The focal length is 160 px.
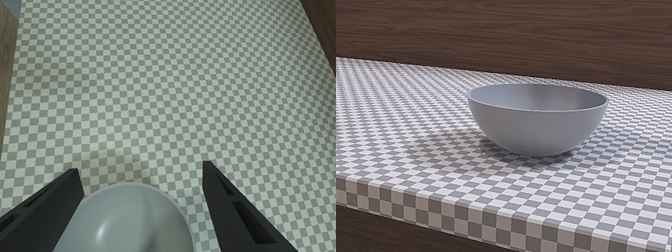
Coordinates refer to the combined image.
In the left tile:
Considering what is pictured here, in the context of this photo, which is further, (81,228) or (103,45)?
(103,45)

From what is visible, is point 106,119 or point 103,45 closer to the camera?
point 106,119

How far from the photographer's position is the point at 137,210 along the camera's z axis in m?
0.229

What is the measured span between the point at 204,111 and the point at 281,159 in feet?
0.531

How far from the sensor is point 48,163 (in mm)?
236

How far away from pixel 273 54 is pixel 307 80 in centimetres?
9.1

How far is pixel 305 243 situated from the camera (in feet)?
0.824

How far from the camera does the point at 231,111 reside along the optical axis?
30.0 cm

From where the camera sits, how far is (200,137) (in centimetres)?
27.7

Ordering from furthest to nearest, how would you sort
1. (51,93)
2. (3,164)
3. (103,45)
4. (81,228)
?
1. (103,45)
2. (51,93)
3. (3,164)
4. (81,228)

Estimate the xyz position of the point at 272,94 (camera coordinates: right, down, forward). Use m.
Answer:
(0.211, -0.063, 0.322)

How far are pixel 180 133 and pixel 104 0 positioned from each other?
12.63 inches

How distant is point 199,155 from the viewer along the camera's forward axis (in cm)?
26.8

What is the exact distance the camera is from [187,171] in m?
0.258

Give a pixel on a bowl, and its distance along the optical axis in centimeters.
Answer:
(128, 222), 22.4 centimeters

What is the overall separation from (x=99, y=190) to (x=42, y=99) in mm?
190

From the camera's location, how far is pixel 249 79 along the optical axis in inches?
12.83

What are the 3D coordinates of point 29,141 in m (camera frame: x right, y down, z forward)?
(-0.209, 0.024, 0.240)
